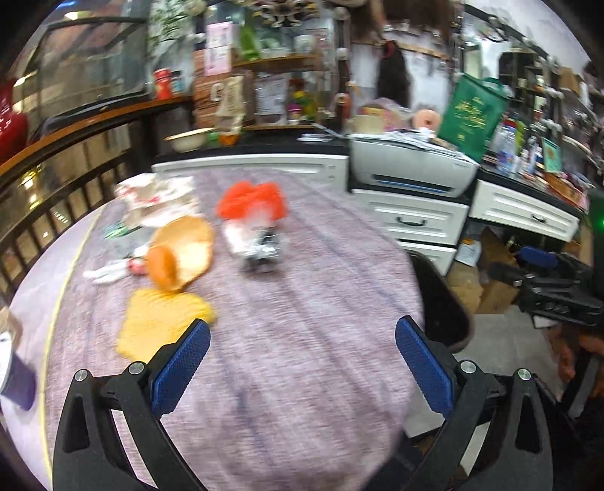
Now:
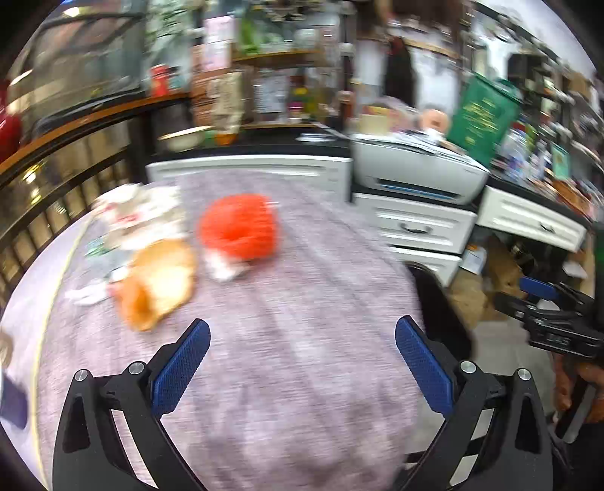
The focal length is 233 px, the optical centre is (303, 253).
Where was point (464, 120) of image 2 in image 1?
[454, 118]
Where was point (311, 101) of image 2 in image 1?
[310, 103]
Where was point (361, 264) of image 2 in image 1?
[362, 239]
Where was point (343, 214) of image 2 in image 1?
[344, 202]
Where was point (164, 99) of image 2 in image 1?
[167, 102]
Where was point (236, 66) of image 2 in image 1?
[237, 70]
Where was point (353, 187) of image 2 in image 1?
[351, 183]
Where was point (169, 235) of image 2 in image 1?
[189, 214]
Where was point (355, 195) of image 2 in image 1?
[353, 191]
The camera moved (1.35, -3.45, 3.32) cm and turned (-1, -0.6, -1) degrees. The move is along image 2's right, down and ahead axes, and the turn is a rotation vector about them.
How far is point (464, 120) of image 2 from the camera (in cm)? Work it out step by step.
Same point in image 1: (454, 118)
Lens distortion: too large to triangulate
Estimated depth: about 55.2 cm
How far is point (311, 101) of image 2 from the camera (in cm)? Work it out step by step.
Same point in image 1: (310, 103)
Lens distortion: too large to triangulate
Estimated depth: about 77.4 cm
